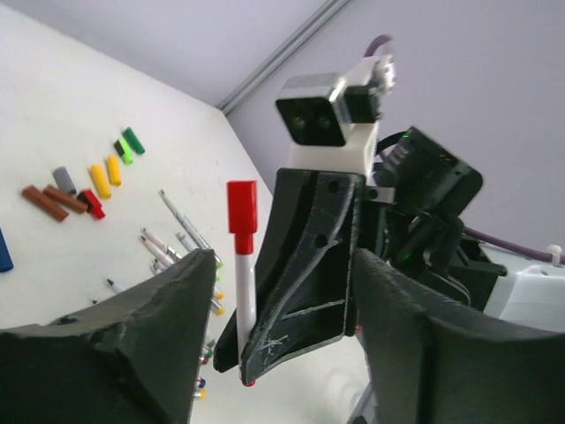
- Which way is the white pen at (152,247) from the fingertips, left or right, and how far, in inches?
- Left by 6.1 in
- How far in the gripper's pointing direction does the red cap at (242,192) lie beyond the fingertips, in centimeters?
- 2.3 cm
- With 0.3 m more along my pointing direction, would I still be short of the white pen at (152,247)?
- No
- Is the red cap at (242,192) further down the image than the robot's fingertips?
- No
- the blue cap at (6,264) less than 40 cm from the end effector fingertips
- Yes
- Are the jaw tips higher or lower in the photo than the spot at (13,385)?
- Higher
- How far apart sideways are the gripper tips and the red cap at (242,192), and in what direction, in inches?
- Left by 0.7 in
